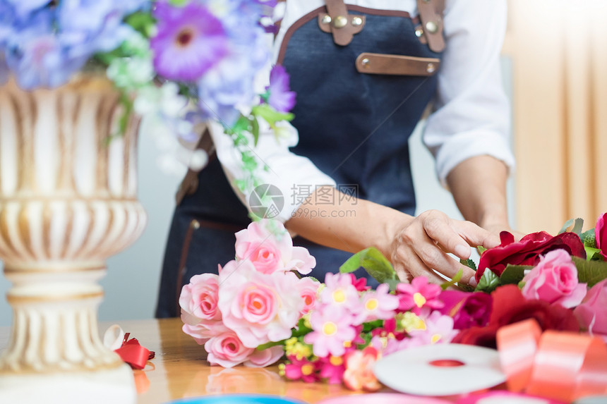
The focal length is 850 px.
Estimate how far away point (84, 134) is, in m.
0.81
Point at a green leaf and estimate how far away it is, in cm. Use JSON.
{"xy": [370, 265], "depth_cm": 98.6}
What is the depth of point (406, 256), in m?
1.24
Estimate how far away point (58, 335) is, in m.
0.81
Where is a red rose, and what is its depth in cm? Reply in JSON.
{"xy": [517, 313], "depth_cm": 87.0}
